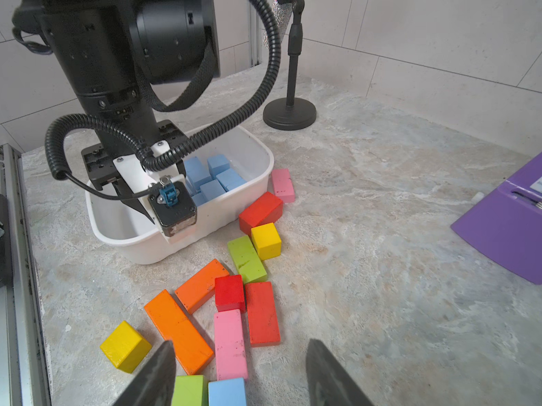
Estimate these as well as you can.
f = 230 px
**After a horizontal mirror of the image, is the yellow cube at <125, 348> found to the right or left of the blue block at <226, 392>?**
Right.

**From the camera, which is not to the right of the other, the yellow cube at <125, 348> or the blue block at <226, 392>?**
The yellow cube.

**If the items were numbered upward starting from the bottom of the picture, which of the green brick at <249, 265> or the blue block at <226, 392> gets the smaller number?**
The blue block.

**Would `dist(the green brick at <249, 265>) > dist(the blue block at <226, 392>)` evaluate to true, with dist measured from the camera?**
Yes.

